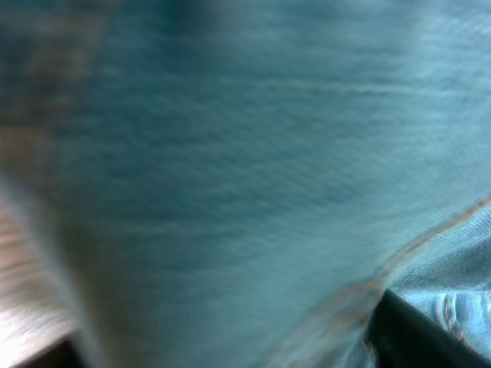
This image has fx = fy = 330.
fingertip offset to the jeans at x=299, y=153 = right: 1 cm, up: 3 cm and forward: 3 cm
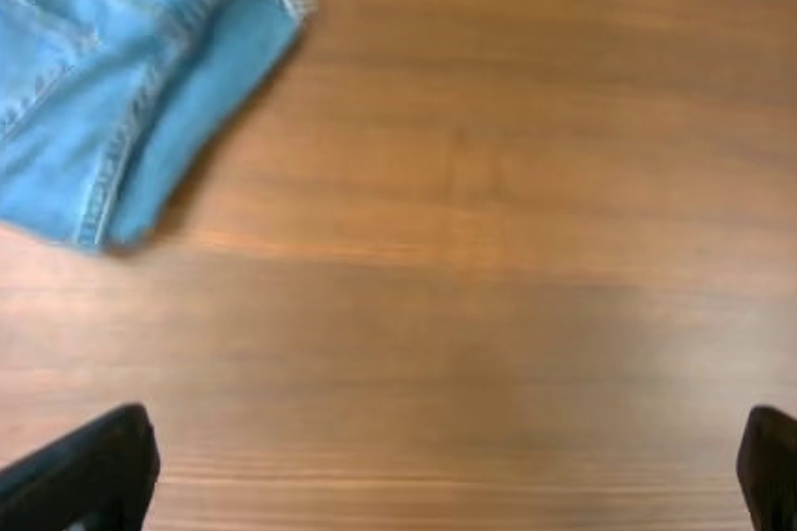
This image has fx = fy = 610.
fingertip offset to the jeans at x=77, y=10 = left: 22 cm, up: 3 cm and forward: 29 cm
